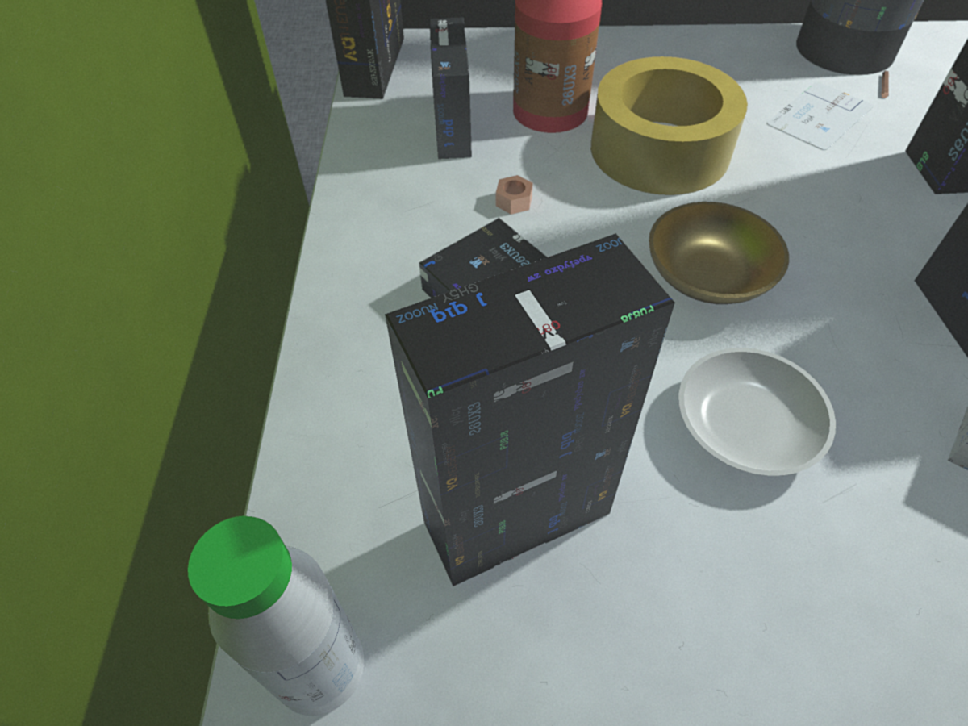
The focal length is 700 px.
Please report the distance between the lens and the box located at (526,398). About 9.7 inches from the camera.
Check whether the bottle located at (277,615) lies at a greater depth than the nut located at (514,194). no
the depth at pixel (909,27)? 23.9 inches from the camera.
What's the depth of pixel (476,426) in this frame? Somewhere near 9.6 inches.
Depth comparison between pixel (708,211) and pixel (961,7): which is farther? I think pixel (961,7).
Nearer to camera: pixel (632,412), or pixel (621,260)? Closer: pixel (621,260)
